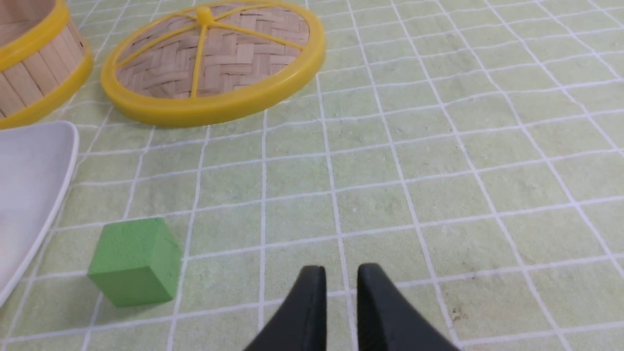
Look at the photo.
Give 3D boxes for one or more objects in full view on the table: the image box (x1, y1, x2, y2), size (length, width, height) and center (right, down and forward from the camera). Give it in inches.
- green cube: [88, 218, 182, 307]; [1.4, 1.4, 1.4]; [-3.8, 2.0, 10.1] in

